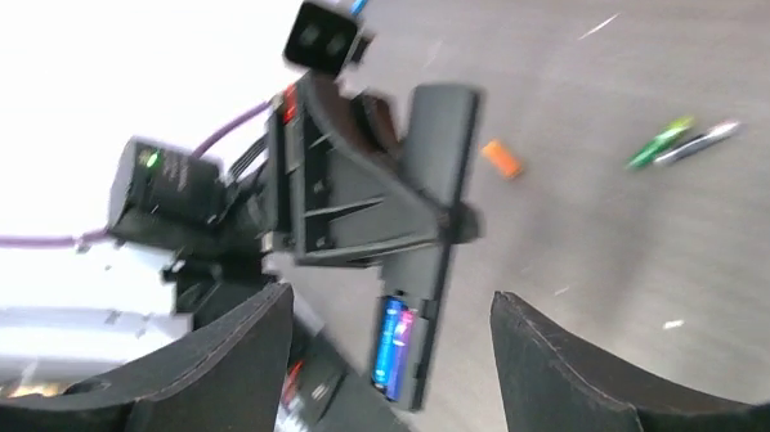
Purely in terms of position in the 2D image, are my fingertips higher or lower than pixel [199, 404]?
The fingertips are higher in the 2D image.
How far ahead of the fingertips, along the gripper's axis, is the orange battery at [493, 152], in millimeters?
That'd be 254 millimeters.
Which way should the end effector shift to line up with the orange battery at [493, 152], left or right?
Pretty sure it's right.
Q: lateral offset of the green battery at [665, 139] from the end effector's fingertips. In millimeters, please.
From here, 176 millimeters to the right.
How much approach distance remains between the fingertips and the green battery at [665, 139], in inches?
Close to 7.1 inches.
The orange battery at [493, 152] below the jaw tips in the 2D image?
No.
